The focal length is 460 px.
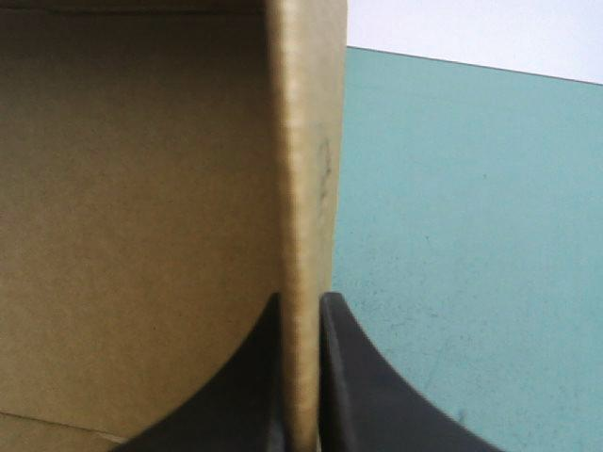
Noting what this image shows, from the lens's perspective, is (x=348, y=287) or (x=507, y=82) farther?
(x=507, y=82)

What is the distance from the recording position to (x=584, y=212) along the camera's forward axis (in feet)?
1.388

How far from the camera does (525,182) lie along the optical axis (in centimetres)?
43.9

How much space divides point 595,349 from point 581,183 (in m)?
0.153

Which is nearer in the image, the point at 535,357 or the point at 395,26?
the point at 535,357

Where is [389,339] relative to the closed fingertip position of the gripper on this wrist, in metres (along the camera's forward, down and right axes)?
(0.253, 0.077, 0.070)

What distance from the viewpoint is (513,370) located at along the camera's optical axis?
1.190 feet

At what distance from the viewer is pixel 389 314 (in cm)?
38.4

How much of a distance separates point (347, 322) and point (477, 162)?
1.275 ft

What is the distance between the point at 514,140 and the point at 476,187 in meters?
0.070

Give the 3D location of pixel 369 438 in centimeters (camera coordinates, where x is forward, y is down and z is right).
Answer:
(6.2, 3.1, 0.9)

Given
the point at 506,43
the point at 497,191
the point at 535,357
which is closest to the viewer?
the point at 535,357

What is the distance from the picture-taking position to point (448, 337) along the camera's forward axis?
37.5 cm

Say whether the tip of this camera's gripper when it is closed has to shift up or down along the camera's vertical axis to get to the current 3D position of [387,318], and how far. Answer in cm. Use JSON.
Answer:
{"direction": "down", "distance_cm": 6.2}

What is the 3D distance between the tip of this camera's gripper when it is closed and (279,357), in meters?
0.037

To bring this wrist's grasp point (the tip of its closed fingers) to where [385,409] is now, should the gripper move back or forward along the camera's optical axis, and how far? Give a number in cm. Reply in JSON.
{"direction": "back", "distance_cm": 5.2}

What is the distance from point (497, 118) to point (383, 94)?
11.7 centimetres

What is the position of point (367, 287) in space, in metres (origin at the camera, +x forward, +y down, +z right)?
(0.395, 0.071, 0.057)

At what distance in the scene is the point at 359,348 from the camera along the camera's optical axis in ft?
0.299

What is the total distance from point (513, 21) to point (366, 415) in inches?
22.34

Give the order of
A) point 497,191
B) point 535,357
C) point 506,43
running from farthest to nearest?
point 506,43
point 497,191
point 535,357

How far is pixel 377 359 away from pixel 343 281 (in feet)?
1.026

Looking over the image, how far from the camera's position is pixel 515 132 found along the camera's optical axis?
0.465 m

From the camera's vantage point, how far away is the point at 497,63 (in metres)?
0.505

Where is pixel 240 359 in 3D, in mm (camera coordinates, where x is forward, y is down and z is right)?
(86, 29, -11)

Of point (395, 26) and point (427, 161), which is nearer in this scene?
point (427, 161)

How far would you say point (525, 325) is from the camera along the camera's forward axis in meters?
0.378
